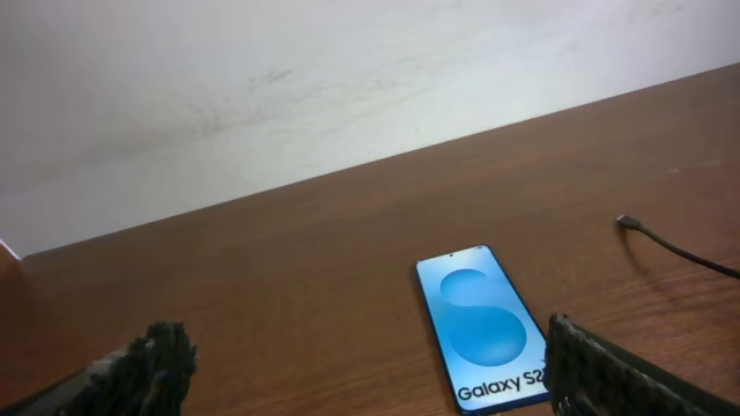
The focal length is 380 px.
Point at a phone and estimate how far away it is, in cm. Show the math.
Pixel: (487, 329)
Endpoints: (439, 343), (531, 316)
Span in pixels = √((531 − 439)² + (343 − 316)²) = 96 px
Actual span ≈ 7.3 cm
Depth = focal length × actual span / span in pixels = 380 × 7.3 / 96 = 28.9 cm
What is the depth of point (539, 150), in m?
0.524
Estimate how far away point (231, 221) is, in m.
0.560
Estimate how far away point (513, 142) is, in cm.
56.5
